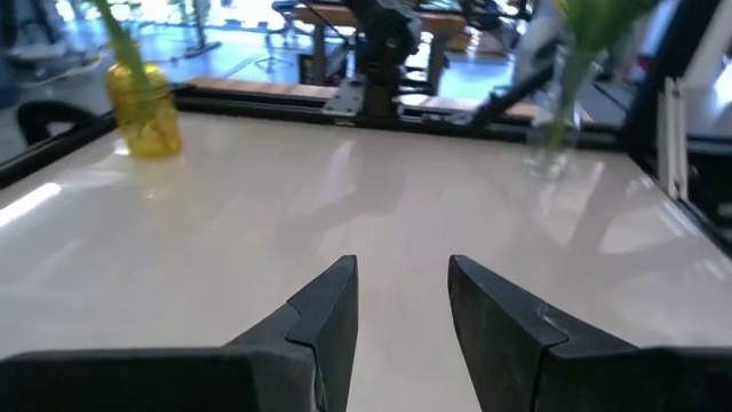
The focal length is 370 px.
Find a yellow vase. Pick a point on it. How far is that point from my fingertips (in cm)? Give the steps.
Where the fingertips would meet: pixel (404, 274), depth ≈ 11.0 cm
Yellow vase: pixel (145, 113), depth ≈ 42.4 cm
Forward = object depth - fingertip depth = 42.4 - 11.0 = 31.4 cm
Right of the fingertips ≈ -26.9 cm
Down from the fingertips ≈ -12.9 cm
Straight-line distance = √(forward² + right² + down²) = √(31.4² + (-26.9)² + (-12.9)²) = 43.3 cm
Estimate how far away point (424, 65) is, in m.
1.768
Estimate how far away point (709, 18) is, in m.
0.419
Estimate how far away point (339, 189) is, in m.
0.407
